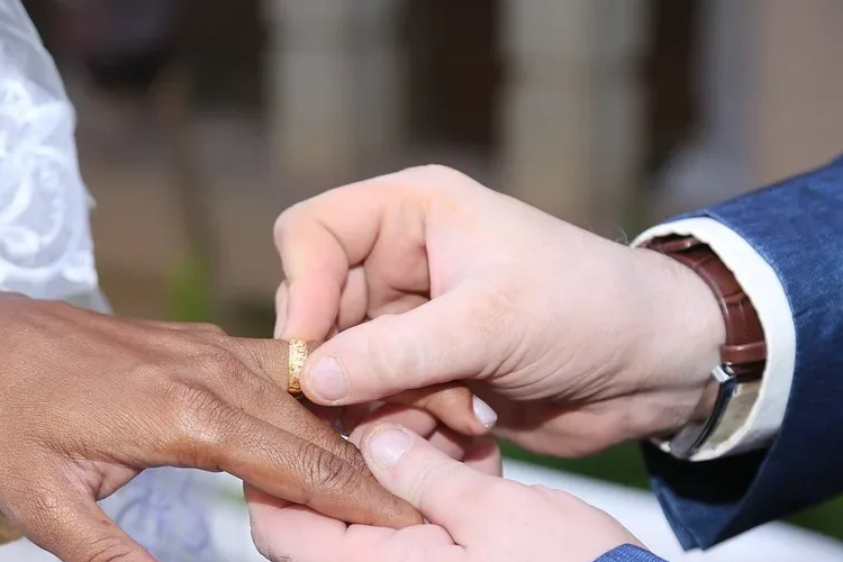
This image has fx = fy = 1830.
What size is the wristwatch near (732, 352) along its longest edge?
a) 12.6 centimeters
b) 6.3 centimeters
b
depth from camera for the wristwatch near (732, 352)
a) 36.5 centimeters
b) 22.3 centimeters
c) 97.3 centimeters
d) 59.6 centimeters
d
